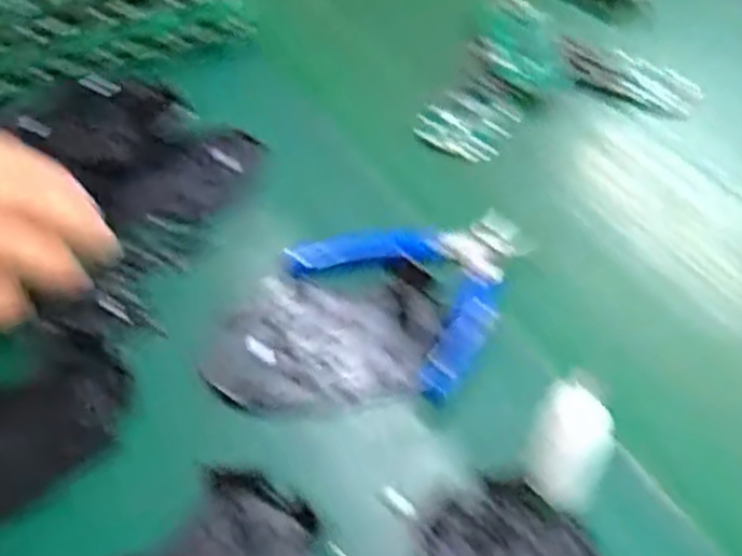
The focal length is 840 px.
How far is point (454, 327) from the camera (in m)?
0.434
